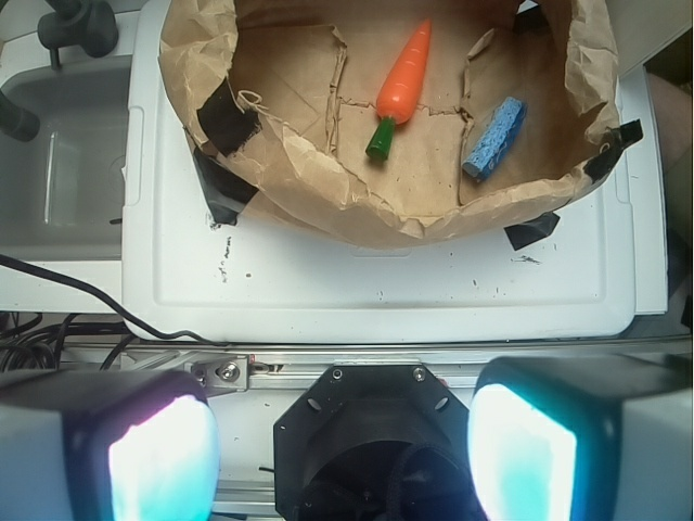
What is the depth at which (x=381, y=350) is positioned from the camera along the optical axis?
0.275 m

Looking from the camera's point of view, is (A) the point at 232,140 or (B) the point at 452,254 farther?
(B) the point at 452,254

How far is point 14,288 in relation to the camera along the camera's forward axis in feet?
0.923

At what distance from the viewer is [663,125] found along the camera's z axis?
28.4 centimetres

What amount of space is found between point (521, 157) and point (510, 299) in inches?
4.32

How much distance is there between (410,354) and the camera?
274mm

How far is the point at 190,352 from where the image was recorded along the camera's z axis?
10.83 inches

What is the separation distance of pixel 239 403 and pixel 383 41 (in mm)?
311

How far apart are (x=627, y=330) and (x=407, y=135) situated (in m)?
0.243

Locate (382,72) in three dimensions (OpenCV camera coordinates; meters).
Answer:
(0.042, -0.156, 0.282)

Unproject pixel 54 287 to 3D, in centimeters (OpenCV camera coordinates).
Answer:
(-22.6, 1.8, 28.1)

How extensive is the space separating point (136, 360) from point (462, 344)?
258 mm

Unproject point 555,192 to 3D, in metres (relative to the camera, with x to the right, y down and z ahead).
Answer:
(0.113, -0.036, 0.173)

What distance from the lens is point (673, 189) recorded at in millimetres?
282

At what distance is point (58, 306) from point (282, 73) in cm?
26.3

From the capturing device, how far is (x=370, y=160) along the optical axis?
0.281m

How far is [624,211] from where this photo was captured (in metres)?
0.281

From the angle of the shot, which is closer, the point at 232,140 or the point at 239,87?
the point at 232,140

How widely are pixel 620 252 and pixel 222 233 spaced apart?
0.325 metres

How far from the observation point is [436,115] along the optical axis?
0.283 metres
